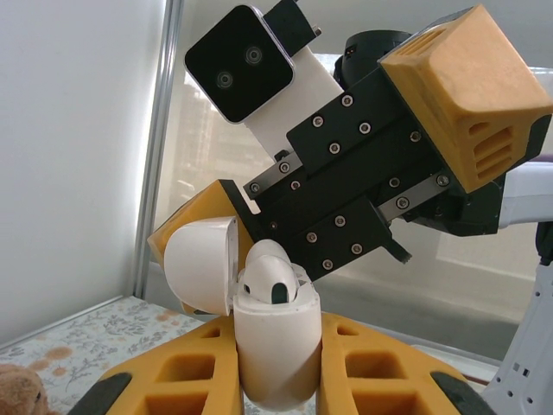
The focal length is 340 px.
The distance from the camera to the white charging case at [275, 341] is 2.8 inches.
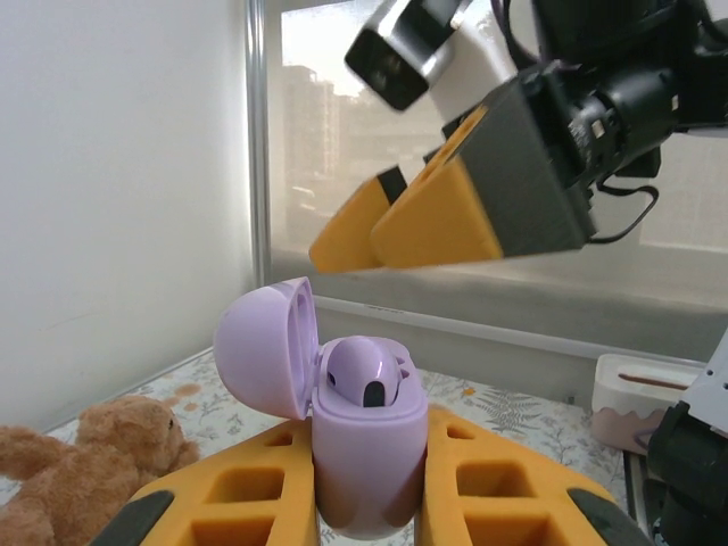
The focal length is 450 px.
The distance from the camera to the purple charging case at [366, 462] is 2.7 inches.
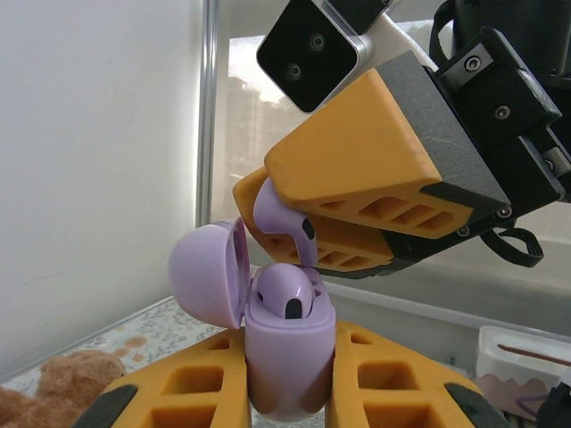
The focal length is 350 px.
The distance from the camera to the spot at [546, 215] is 26.8 inches.
